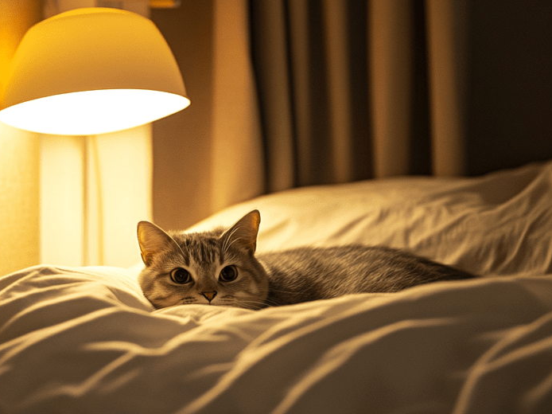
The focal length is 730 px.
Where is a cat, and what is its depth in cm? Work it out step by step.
Location: (270, 270)
Endpoints: (144, 263), (473, 277)
Apparent span = √((473 − 144)² + (277 − 263)²) = 329 px
Actual span ≈ 33.6 cm
Depth = focal length × actual span / apparent span = 730 × 33.6 / 329 = 74.6 cm
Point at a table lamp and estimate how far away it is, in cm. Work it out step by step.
Location: (91, 74)
Endpoints: (7, 83), (177, 66)
Apparent span = √((177 − 7)² + (83 − 66)²) = 171 px
Actual span ≈ 19.9 cm
Depth = focal length × actual span / apparent span = 730 × 19.9 / 171 = 85.0 cm
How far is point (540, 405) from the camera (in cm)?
44.1
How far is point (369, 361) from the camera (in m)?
0.47
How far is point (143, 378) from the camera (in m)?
0.48
